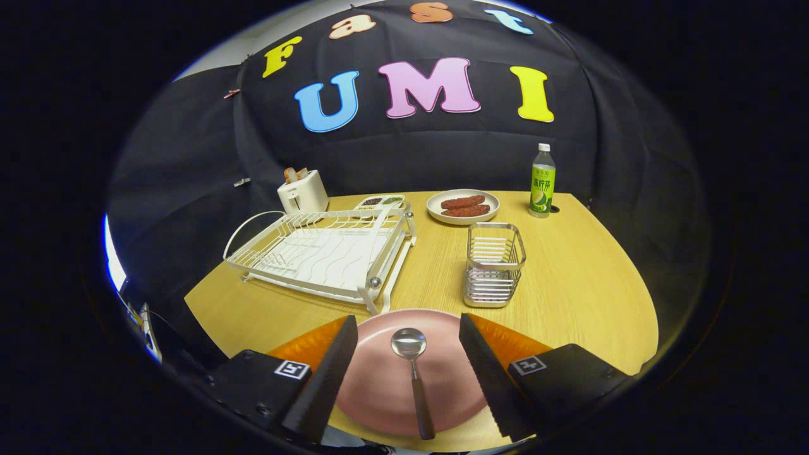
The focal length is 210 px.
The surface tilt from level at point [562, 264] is 0 degrees.
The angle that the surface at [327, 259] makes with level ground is 1 degree.
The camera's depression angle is 32 degrees.
